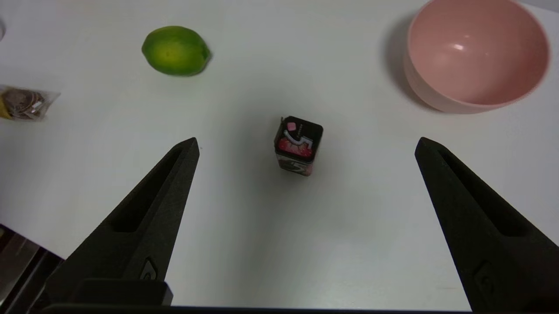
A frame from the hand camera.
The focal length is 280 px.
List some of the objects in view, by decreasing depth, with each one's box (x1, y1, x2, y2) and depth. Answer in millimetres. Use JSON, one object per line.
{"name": "clear plastic snack packet", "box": [0, 85, 60, 121], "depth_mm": 392}
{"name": "pink bowl", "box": [404, 0, 550, 113], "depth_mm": 378}
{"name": "green lime", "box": [141, 26, 211, 76], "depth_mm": 352}
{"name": "small black box", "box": [274, 116, 323, 176], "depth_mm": 285}

